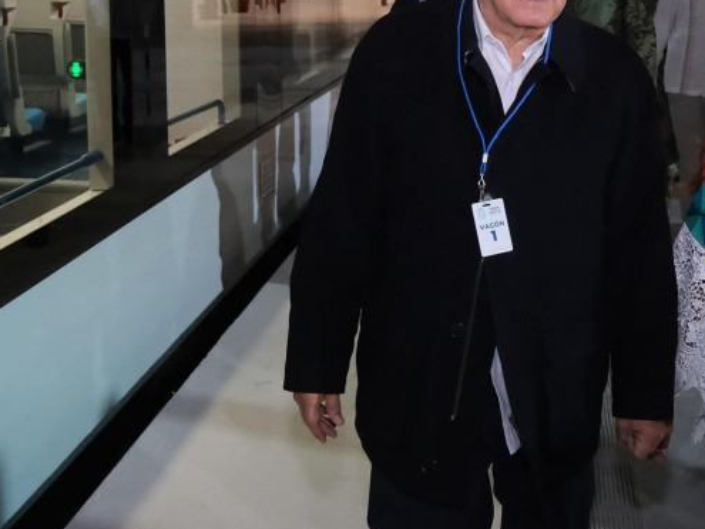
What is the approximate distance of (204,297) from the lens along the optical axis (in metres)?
5.30

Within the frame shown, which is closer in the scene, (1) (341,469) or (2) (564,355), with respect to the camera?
(2) (564,355)

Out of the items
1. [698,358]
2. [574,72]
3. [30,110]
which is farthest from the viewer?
[30,110]

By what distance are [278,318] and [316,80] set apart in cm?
240

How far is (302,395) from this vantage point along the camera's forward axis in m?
2.56

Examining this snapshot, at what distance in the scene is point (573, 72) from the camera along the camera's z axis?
2353mm

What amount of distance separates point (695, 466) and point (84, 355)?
179 centimetres

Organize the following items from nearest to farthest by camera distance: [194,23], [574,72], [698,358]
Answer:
[574,72], [698,358], [194,23]

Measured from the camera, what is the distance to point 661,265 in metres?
2.47

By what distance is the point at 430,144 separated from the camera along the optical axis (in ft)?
7.83

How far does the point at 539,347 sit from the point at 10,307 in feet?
4.60

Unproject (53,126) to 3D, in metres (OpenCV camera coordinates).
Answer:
(-0.78, -0.36, 3.78)

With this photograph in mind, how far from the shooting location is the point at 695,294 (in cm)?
282

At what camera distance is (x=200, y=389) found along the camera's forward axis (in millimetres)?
5016

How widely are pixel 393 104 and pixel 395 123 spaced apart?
31 millimetres

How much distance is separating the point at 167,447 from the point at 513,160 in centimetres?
234

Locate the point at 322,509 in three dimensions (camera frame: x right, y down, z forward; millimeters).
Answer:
(-81, 665, 3957)

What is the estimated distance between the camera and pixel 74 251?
3.73 meters

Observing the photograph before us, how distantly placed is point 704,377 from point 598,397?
1.45 feet

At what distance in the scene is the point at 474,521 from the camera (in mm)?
2531

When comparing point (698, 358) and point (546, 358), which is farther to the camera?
point (698, 358)

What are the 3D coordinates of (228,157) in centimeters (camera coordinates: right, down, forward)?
(-48, -42, 562)

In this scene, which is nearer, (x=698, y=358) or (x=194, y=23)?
(x=698, y=358)
